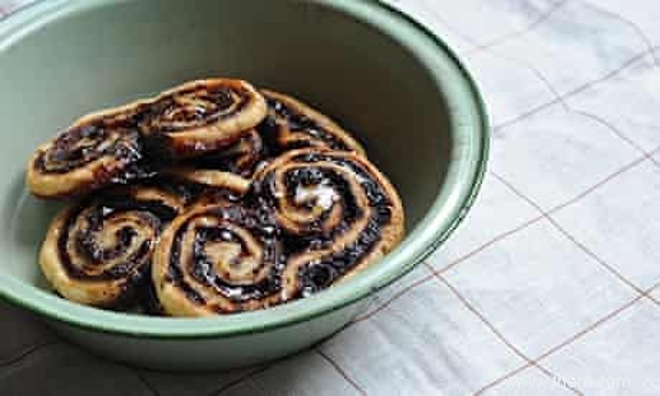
- the stack of pastry at pixel (208, 203) camera depth: 68.5 centimeters
- the point at (429, 286) camera distance: 71.8 centimeters
- the point at (429, 286) to the stack of pastry at pixel (208, 203) straight line: 12.1 centimeters
- 3D distance between the point at (220, 56) and the point at (194, 158): 9.7 centimeters
- the point at (300, 17) distance from lens: 76.5 centimeters
